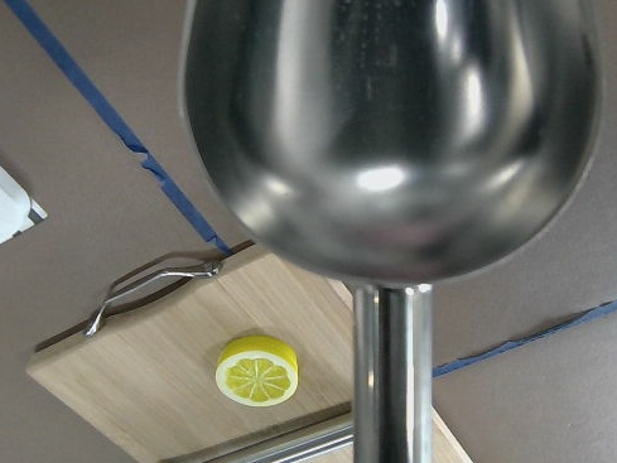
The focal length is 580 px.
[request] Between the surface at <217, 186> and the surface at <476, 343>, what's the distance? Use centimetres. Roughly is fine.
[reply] I'd say 36 centimetres.
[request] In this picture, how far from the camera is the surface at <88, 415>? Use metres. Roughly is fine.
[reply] The camera is 0.47 metres from the surface at <88, 415>.
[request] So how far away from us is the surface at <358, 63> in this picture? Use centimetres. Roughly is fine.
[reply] Depth: 10 centimetres.
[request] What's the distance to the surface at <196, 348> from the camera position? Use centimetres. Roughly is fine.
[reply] Looks like 43 centimetres.
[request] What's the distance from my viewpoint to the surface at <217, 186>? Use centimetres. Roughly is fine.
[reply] Roughly 13 centimetres.
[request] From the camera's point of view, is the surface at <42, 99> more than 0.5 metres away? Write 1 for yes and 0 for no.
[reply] 0
